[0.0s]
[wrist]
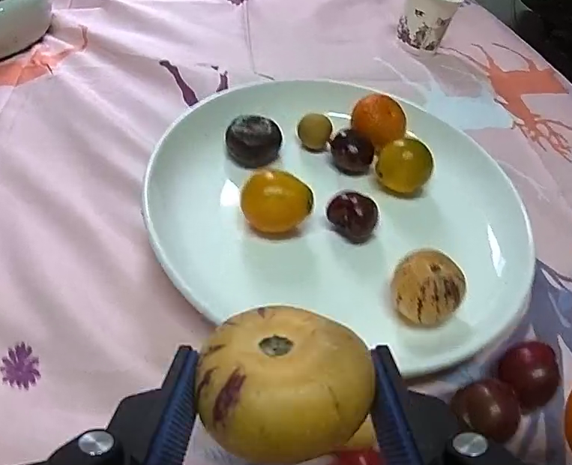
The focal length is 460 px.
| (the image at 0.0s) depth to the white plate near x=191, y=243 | 265 millimeters |
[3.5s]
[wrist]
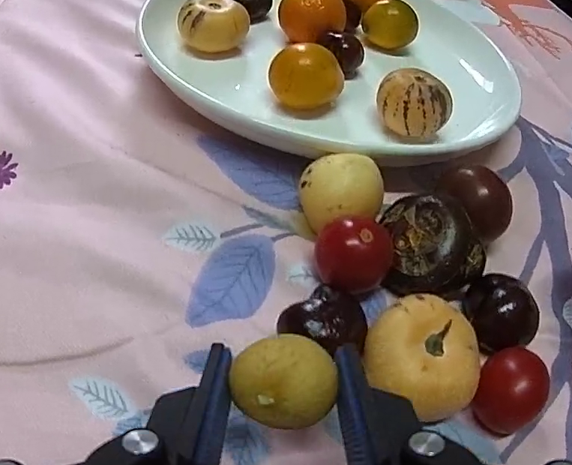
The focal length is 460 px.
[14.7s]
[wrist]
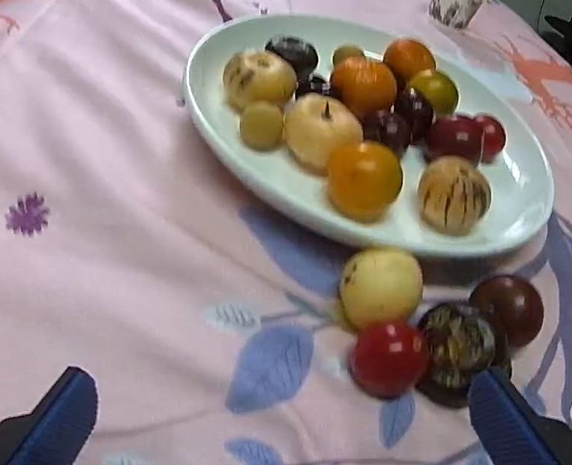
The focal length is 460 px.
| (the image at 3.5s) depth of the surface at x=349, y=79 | 287 millimeters |
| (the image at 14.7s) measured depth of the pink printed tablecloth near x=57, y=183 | 223 millimeters |
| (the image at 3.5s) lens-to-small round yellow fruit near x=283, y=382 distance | 106 millimeters |
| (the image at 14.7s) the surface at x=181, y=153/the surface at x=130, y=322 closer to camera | the surface at x=130, y=322 |
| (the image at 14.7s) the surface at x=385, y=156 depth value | 231 millimeters |
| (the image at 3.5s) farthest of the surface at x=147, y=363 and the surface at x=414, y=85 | the surface at x=414, y=85 |
